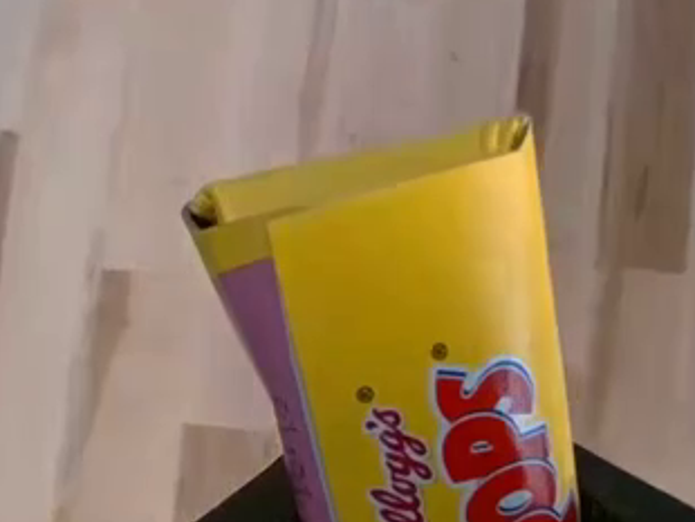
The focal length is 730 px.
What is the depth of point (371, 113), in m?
0.335
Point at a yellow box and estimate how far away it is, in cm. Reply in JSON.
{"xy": [373, 249], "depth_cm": 7.3}
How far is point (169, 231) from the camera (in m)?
0.325
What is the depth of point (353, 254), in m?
0.073
